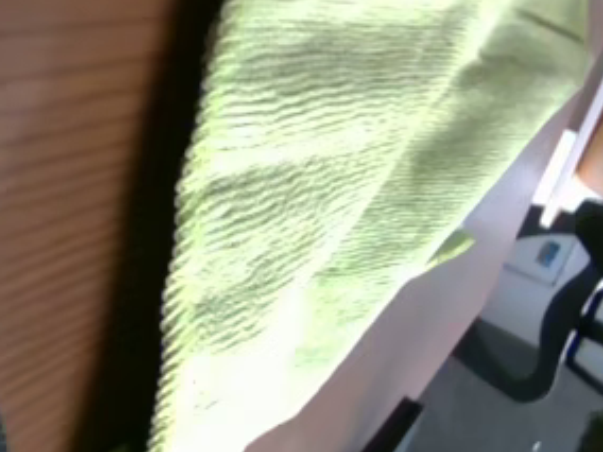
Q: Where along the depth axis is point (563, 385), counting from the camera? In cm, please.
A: ~348 cm
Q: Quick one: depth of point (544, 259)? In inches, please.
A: ~143 in
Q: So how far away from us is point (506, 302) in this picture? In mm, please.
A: ~3680 mm
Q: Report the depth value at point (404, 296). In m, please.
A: ~0.42 m
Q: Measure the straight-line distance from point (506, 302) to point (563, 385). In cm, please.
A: ~49 cm
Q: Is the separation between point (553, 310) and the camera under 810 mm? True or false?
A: false
